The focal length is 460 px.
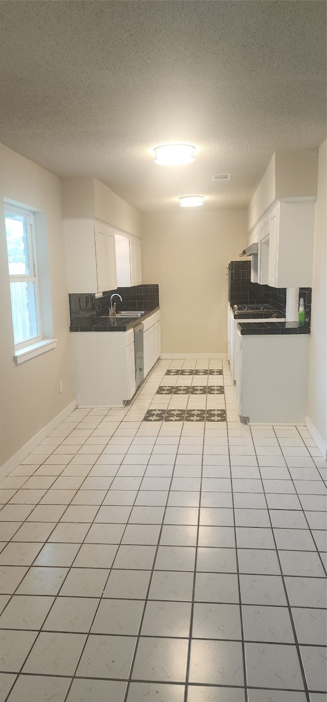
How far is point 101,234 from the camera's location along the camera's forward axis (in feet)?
16.3

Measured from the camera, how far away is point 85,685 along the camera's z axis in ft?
5.48

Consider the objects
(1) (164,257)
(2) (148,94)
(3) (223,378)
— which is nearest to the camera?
(2) (148,94)

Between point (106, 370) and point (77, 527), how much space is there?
2.42m

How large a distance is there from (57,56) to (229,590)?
2551 millimetres

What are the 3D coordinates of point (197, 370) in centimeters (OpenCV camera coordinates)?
(51, 29, 680)

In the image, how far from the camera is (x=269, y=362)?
424 centimetres

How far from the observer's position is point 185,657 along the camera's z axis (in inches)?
69.7

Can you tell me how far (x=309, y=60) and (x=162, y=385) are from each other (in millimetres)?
4329

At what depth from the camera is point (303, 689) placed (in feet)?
5.33

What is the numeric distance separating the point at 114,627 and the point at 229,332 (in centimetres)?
529

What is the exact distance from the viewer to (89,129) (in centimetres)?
303

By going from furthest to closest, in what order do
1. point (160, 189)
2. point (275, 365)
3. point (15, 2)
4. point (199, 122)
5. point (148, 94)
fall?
point (160, 189), point (275, 365), point (199, 122), point (148, 94), point (15, 2)

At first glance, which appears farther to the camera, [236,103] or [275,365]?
[275,365]

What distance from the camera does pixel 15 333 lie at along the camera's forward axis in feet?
12.8

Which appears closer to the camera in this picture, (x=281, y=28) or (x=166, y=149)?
(x=281, y=28)

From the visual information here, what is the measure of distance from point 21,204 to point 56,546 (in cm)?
266

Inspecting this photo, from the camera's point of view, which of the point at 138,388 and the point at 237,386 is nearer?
the point at 237,386

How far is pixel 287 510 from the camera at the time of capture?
280 centimetres

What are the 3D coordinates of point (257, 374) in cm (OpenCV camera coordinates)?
(88, 22, 426)

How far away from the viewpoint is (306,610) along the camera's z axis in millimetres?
1996

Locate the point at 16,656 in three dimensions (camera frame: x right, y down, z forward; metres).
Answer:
(-0.59, 1.21, 1.81)

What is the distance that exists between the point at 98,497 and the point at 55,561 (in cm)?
68
